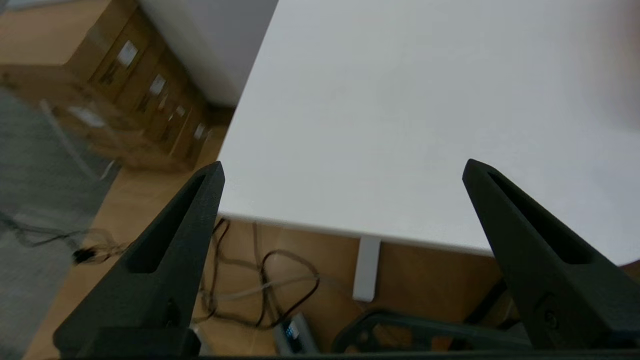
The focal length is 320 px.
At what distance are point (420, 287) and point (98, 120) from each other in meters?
1.129

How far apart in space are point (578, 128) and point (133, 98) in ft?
3.756

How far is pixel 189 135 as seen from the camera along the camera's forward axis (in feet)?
4.291

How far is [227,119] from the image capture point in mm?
1427

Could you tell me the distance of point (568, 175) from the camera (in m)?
0.314

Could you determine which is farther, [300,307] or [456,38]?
[300,307]

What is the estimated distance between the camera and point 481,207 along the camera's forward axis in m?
0.113

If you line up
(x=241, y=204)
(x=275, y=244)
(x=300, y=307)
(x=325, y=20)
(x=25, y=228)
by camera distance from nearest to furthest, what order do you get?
(x=241, y=204), (x=325, y=20), (x=300, y=307), (x=275, y=244), (x=25, y=228)

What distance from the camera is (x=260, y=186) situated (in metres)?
0.370

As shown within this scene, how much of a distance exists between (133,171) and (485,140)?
1.465 m

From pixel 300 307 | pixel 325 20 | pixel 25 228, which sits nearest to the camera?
pixel 325 20

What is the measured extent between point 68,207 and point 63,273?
295mm

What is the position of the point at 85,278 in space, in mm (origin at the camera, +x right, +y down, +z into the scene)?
(-910, 356, 1212)

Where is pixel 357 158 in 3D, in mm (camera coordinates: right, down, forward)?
(37, -29, 364)

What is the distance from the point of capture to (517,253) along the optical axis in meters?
0.092

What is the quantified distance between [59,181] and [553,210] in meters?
1.833

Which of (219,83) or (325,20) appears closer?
(325,20)

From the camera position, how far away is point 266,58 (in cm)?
46.4

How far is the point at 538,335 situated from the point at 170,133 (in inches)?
51.84

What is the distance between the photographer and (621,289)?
0.069 m

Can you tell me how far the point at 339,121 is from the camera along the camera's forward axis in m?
0.391

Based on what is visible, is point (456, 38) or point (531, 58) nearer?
point (531, 58)

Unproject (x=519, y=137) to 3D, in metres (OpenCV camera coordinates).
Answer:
(0.207, -0.050, 0.341)
